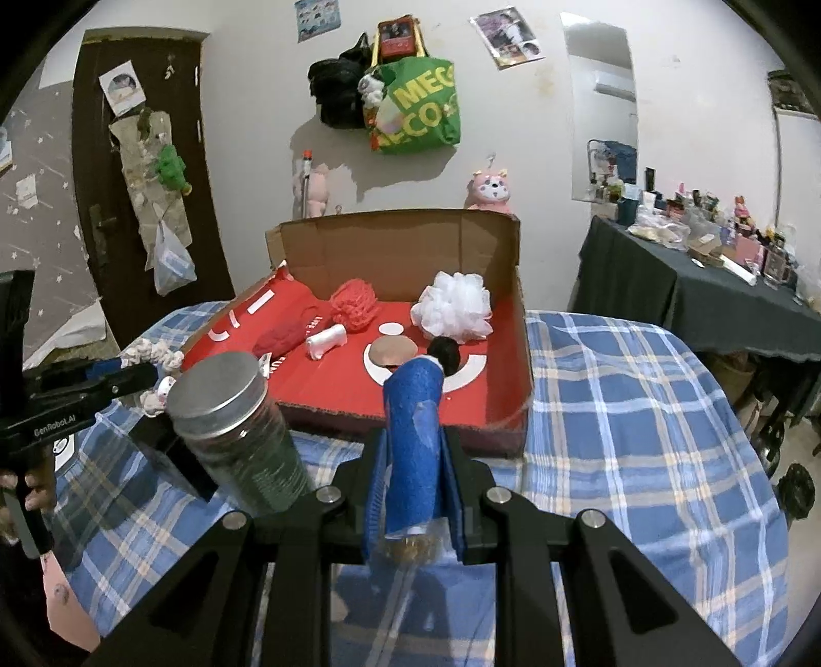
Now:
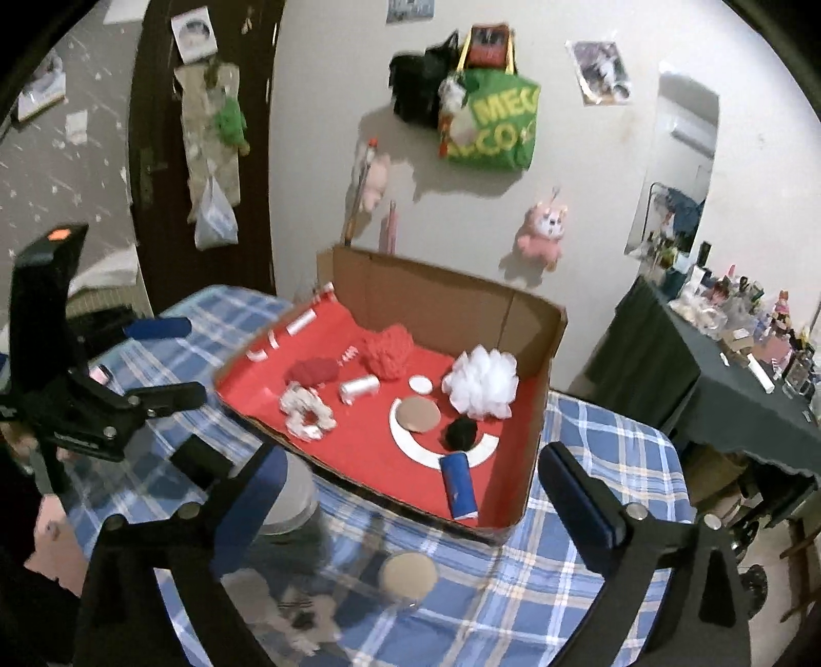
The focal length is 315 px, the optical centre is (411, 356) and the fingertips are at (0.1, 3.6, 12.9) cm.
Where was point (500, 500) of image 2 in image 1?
[503, 397]
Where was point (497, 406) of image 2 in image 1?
[474, 320]
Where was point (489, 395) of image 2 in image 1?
[462, 309]
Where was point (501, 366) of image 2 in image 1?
[467, 282]
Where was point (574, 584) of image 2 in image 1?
[627, 480]
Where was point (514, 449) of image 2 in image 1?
[505, 357]
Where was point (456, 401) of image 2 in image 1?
[430, 326]
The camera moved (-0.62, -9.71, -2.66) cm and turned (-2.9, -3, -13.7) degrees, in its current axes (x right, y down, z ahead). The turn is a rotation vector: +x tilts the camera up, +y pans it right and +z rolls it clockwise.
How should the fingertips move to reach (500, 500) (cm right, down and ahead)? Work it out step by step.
Same point in image 1: (503, 397)
Lens distortion: too large to triangulate
Estimated depth ≈ 29.0 cm
Right of the camera ≈ 9.1 cm
Down from the camera ≈ 14.8 cm
From the fingertips = (right, down, depth) - fingertips = (9.1, 14.8, 29.0) - (0.1, 3.6, 12.9) = (9.0, 11.2, 16.1) cm
Between the fingers? no
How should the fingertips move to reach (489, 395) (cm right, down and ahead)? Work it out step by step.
Same point in image 1: (462, 309)
Lens distortion: small
Corrected for the turn = (462, 309) rotated by (2.9, 3, 13.7) degrees = (491, 308)
Parallax in y = 308 - 395 = -87 px
Pixels from centre = 308 - 356 = -48 px
Depth = (focal length * move down - pixels from centre * move ahead) / parallax = (315 * (-9.71) - (-48) * (-2.66)) / (-87) = (-3058.65 - 127.68) / (-87) = -3186.33 / (-87) = 36.6 cm
Right of the camera ≈ 9.4 cm
Down from the camera ≈ 4.7 cm
From the fingertips = (right, down, depth) - fingertips = (9.4, 4.7, 36.6) - (0.1, 3.6, 12.9) = (9.3, 1.1, 23.7) cm
Between the fingers? no
